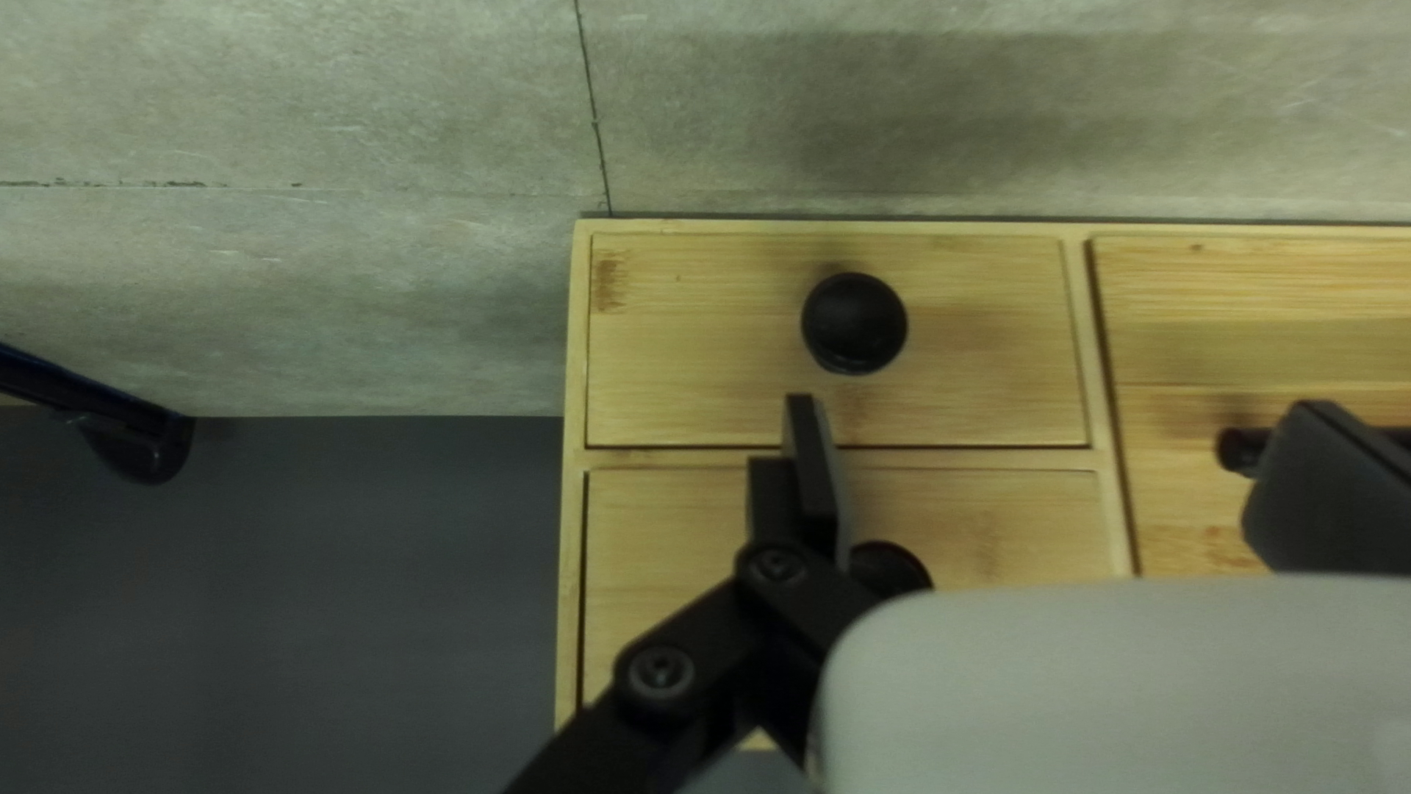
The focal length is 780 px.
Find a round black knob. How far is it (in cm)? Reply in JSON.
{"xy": [855, 312], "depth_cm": 22.4}
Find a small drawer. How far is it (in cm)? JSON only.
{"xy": [698, 353], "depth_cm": 23.8}
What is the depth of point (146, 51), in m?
0.183
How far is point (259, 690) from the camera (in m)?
0.526
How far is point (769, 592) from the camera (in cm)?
10.1
